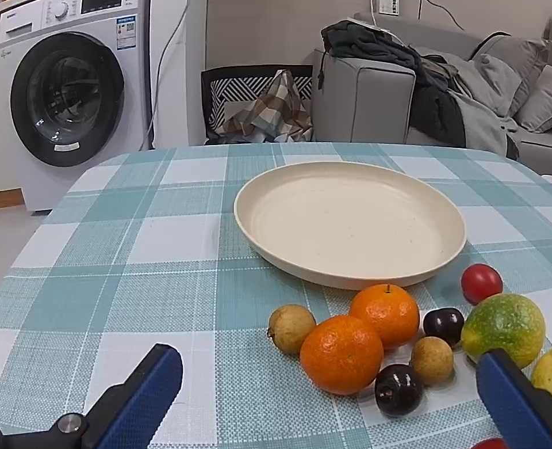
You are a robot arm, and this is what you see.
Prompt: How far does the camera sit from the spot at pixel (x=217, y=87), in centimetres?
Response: Roughly 148.7 centimetres.

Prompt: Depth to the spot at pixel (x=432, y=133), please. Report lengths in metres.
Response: It's roughly 0.997 metres from the lens.

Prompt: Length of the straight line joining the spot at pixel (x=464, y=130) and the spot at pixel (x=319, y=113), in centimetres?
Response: Around 62.1 centimetres.

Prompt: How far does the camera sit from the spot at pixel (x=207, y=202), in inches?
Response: I'd say 14.1 inches.

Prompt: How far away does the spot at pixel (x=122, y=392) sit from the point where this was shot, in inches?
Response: Looks like 3.1 inches.

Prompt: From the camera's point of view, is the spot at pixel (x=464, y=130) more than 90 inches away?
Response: no

